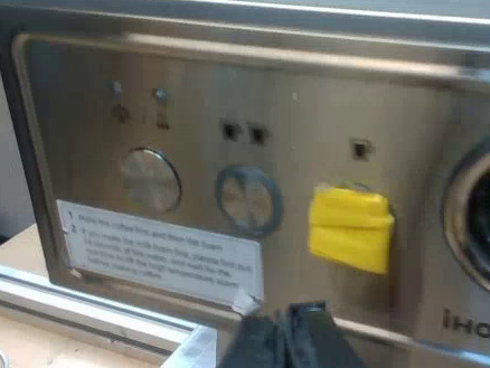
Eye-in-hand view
With pixel columns counted from the left edge, is the yellow-covered button at <351, 223>'s column minus the centre column positive or negative? Answer: positive
When adding a border on one side to centre the espresso machine at <365, 122>, which side gets the border, right or left? Answer: right
The yellow-covered button at <351, 223> would vanish from the frame earliest under a pan in which direction, left or right? Answer: left
